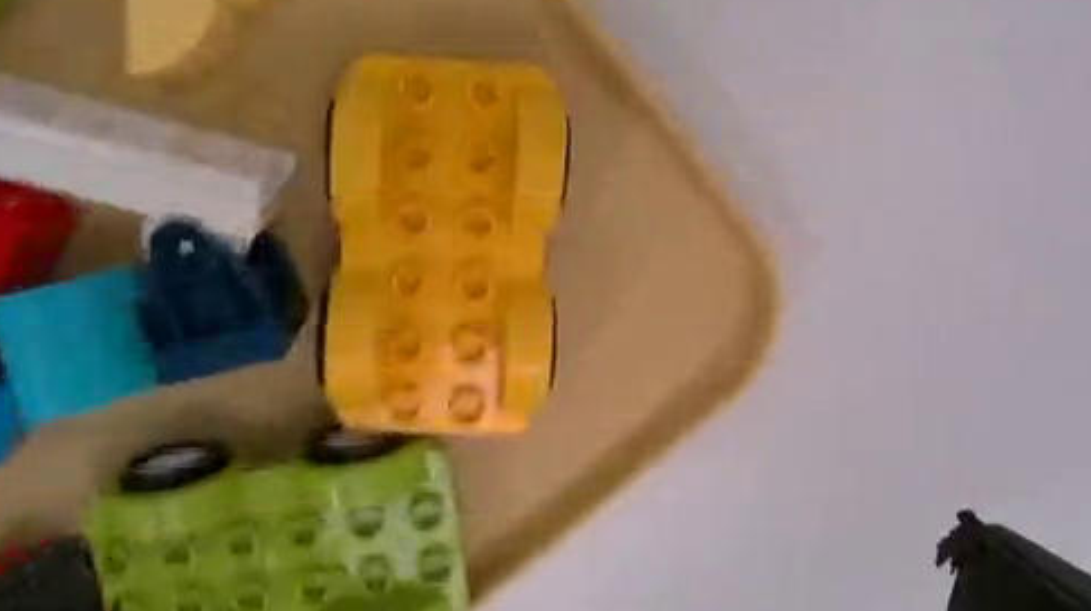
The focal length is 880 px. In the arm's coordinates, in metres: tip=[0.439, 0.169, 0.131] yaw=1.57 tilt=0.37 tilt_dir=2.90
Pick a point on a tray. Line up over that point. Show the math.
Tray: at (653, 303)
Spot straight below the gripper: (483, 347)
Offset right in the image: about 0.049 m
Offset up in the image: about 0.007 m
Image right, in the arm's axes = (cos(yaw), sin(yaw)) = (cos(1.57), sin(1.57)) = (0.001, 1.000)
Image up, in the arm's axes = (-sin(yaw), cos(yaw)) = (-1.000, 0.001)
Move = offset right * image right + offset up * image up = 0.049 * (0.001, 1.000) + 0.007 * (-1.000, 0.001) = (-0.007, 0.049) m
Target = tip + move = (0.439, 0.169) + (-0.007, 0.049) = (0.432, 0.218) m
Distance to move = sqrt((-0.007)^2 + 0.049^2) = 0.049 m
Lined up to begin with (within 0.02 m)? 0.049 >= 0.02, so no
